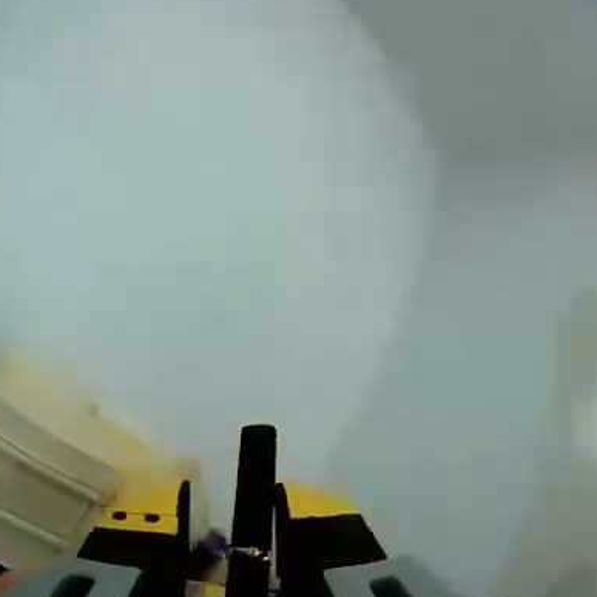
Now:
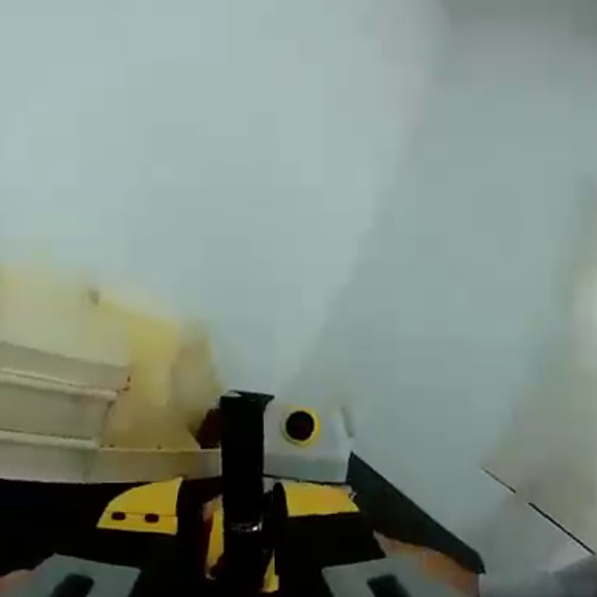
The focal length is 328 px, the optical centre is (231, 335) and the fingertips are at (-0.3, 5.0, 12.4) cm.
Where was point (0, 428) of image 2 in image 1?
out of view
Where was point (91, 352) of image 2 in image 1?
[83, 445]
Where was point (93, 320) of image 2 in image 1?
[87, 425]
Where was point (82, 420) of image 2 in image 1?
[56, 512]
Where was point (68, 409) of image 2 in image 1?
[45, 495]
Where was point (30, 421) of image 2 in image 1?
[2, 493]
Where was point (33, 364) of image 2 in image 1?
[22, 435]
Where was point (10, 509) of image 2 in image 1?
out of view
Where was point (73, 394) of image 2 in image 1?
[53, 480]
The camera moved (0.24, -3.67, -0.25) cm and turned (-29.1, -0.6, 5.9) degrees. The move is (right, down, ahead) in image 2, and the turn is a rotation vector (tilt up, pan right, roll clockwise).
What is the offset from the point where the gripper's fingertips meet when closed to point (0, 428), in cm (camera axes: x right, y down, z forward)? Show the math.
In image 1: out of view, so can't triangulate
Depth by eye ~ 20.8 cm
Right of the camera ~ -18.7 cm
Down from the camera ~ 7.5 cm
From the fingertips = (right, down, depth) - fingertips = (-18.7, 7.5, 20.8) - (-0.3, 5.0, 12.4) = (-18.4, 2.5, 8.4) cm
If I closed now, would that point be between the fingertips? no
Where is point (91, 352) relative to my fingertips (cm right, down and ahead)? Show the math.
In image 1: (83, 445)
Lens distortion: too large to triangulate
Depth by eye ~ 24.2 cm
Right of the camera ~ -11.1 cm
Down from the camera ~ 1.4 cm
From the fingertips = (right, down, depth) - fingertips = (-11.1, 1.4, 24.2) - (-0.3, 5.0, 12.4) = (-10.8, -3.6, 11.8) cm
If I closed now, would that point be between the fingertips? no
